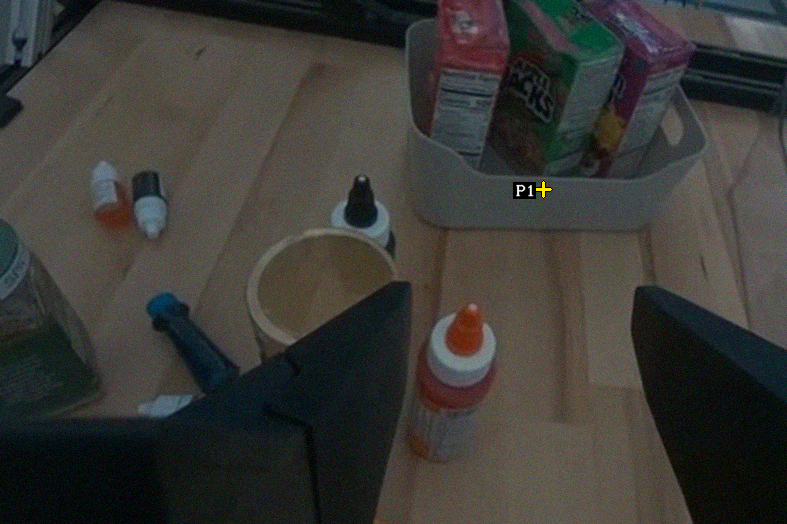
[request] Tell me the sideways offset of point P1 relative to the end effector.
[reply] Best guess: 3.0 cm right.
